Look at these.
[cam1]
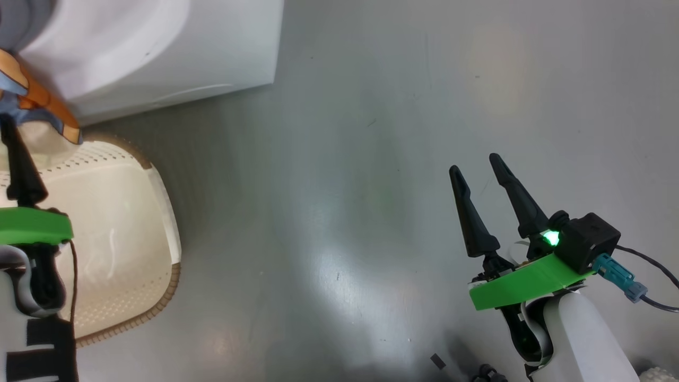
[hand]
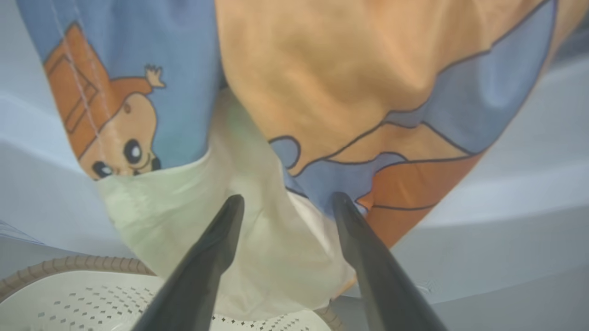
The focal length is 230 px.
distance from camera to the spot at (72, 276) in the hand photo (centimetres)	16
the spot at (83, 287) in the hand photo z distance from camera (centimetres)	17
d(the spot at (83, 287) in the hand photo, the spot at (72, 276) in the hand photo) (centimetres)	2
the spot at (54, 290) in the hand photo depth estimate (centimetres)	16
